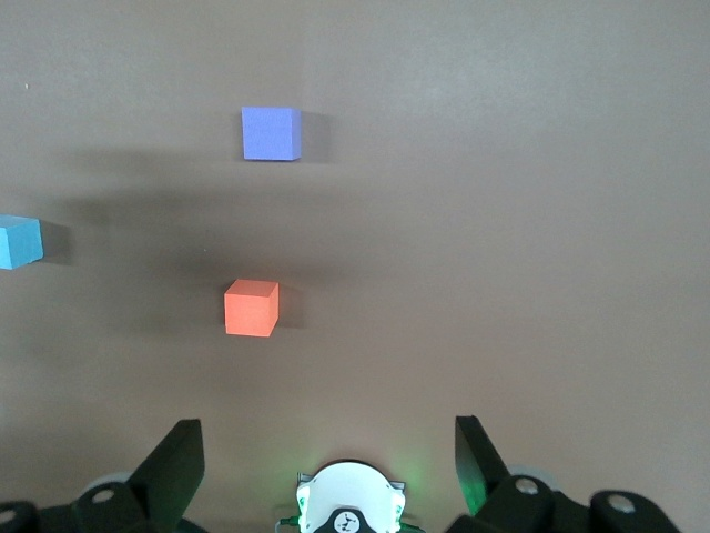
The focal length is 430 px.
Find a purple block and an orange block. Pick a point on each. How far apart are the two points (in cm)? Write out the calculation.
Purple block: pixel (272, 134), depth ~ 51.3 cm
Orange block: pixel (251, 309), depth ~ 59.0 cm
Gap across the image ~ 22.0 cm
Depth gap = 59.0 - 51.3 = 7.7 cm
Total distance = sqrt(gap across the image**2 + depth gap**2) = sqrt(22.0**2 + 7.7**2) = 23.3 cm
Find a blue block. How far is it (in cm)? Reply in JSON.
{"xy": [19, 242], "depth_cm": 59.0}
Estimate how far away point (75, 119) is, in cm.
58.0
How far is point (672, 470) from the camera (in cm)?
69.7
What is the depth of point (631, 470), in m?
0.702
